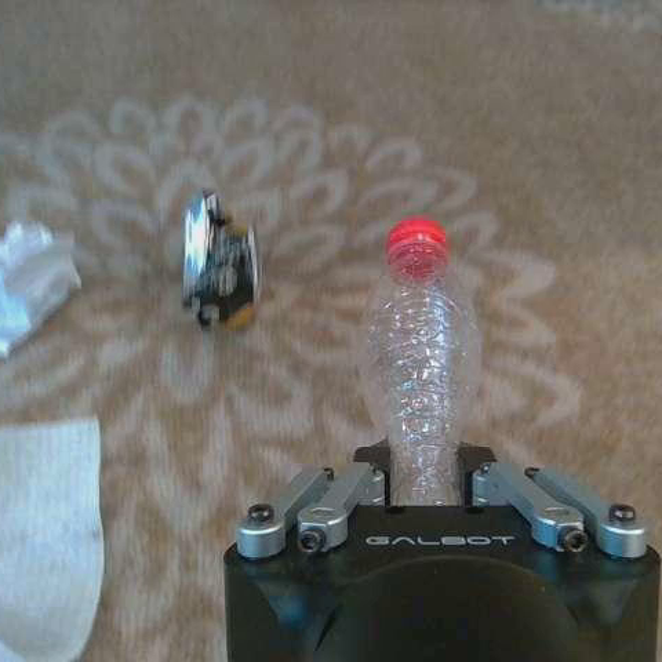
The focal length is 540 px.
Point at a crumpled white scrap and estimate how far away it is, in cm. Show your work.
Position in the image: (13, 283)
Opposite edges: (20, 222), (20, 341)
Span in pixels = 341 - 222 = 119 px
True span ≈ 6.3 cm
Distance from the camera = focal length · true span / span in pixels = 540 · 6.3 / 119 = 28.6 cm
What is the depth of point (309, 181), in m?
0.391
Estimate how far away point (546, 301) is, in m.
0.345
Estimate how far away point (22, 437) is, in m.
0.247
